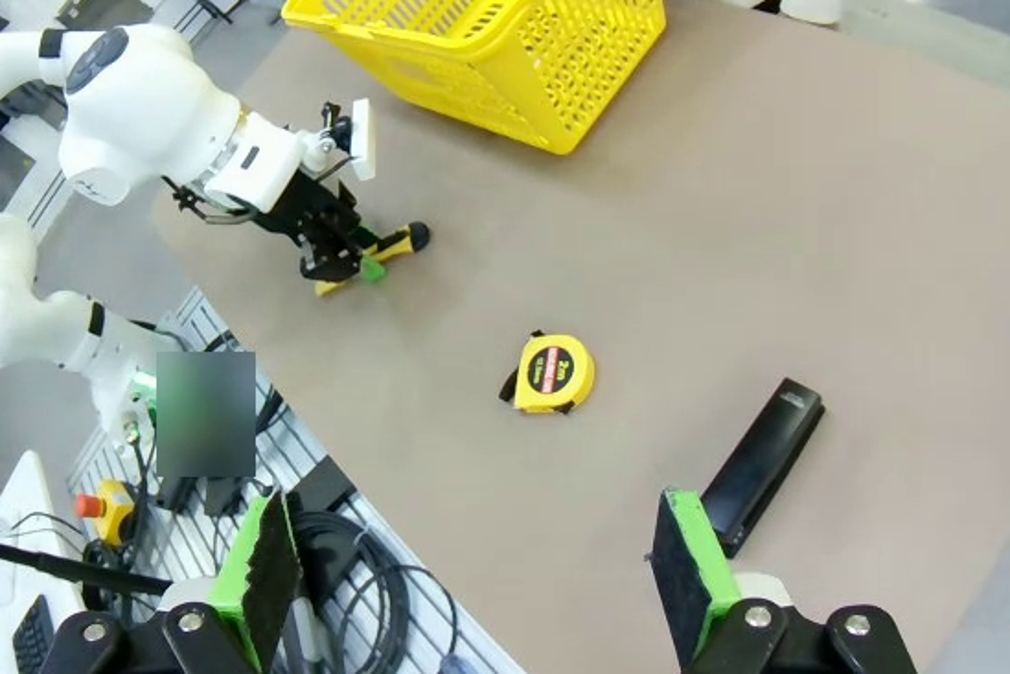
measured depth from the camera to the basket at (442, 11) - 0.777 m.
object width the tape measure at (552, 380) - 0.060 m.
